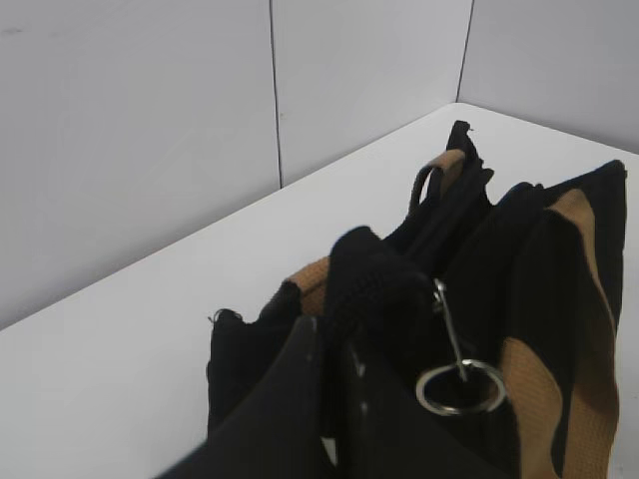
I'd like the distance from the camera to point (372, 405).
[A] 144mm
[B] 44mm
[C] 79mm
[C]
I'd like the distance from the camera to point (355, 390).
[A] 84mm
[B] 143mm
[A]
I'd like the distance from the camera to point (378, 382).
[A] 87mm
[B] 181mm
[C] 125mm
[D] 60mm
[A]
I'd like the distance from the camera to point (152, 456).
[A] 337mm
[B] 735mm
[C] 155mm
[A]
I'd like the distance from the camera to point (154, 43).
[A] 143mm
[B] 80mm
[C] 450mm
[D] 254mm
[C]
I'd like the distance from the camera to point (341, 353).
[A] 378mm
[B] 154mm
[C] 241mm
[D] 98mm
[D]
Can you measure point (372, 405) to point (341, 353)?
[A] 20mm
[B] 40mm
[A]
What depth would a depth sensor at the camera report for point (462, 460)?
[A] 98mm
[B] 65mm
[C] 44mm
[B]
